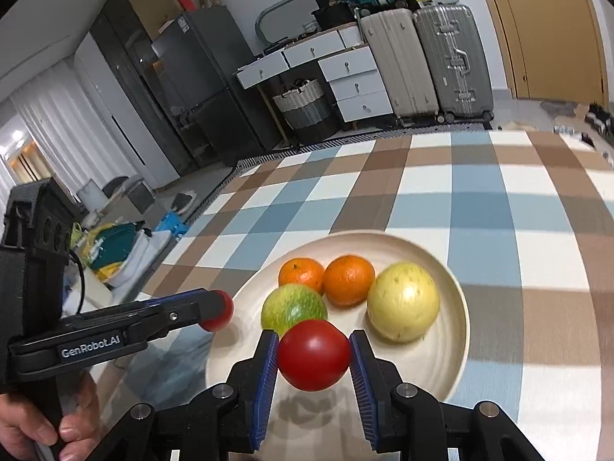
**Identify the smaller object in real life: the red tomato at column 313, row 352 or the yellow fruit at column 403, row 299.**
The red tomato.

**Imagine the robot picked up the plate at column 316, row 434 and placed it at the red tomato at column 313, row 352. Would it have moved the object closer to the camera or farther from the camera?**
Closer.

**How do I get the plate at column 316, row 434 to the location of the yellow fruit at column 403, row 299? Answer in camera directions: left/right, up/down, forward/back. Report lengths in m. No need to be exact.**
Right by 0.05 meters, up by 0.09 meters and back by 0.00 meters.

